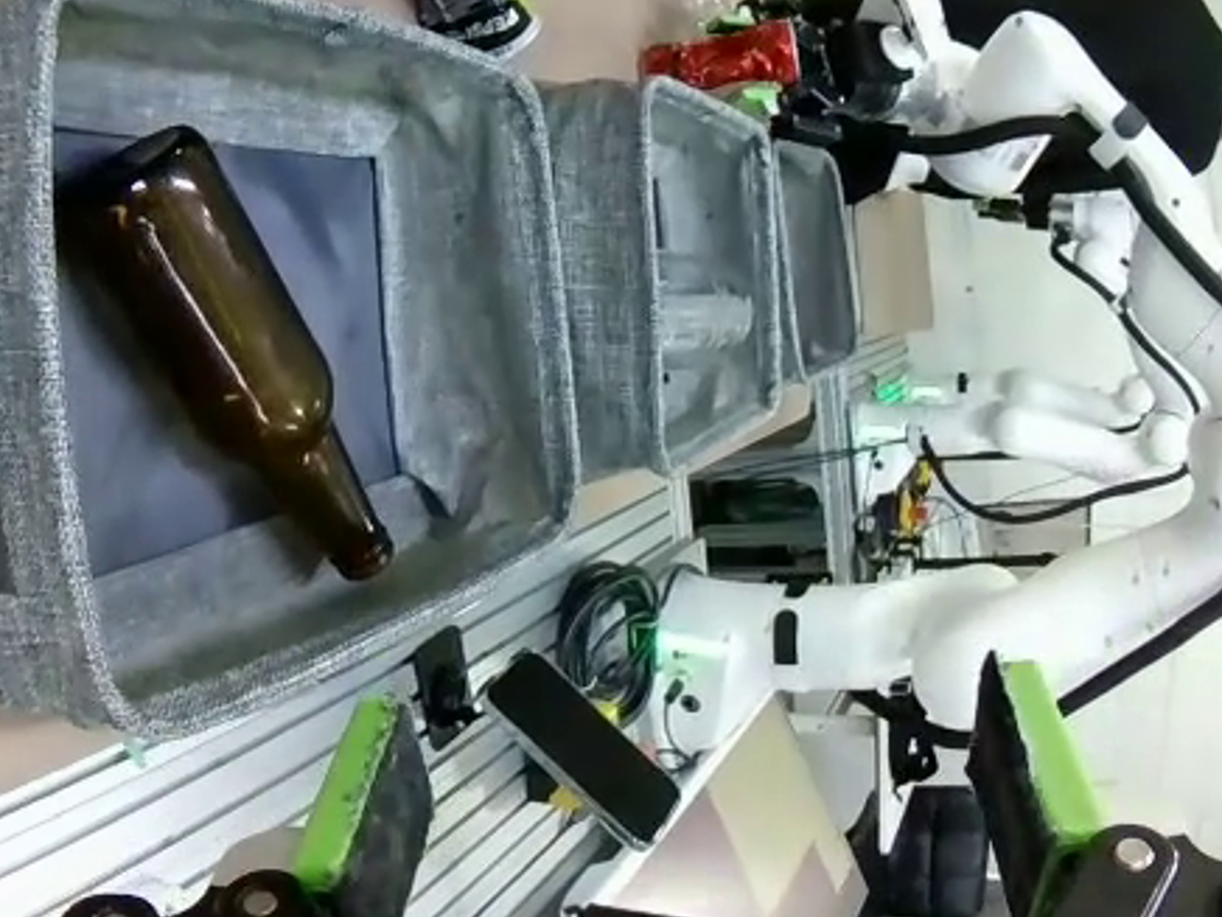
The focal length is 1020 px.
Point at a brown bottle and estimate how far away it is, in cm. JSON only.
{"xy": [155, 220], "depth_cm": 31.4}
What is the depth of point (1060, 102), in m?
0.753
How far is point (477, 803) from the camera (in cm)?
78.3
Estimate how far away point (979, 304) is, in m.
3.165
